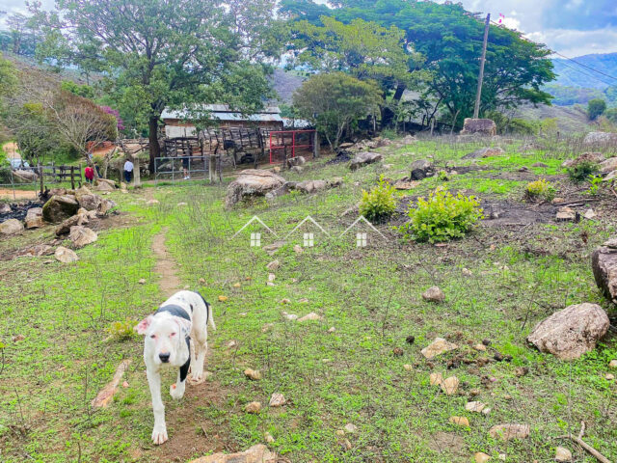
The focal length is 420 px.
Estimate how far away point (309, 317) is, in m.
5.191
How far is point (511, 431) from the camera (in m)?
3.113
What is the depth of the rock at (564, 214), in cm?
722.3
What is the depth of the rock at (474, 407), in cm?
341.8
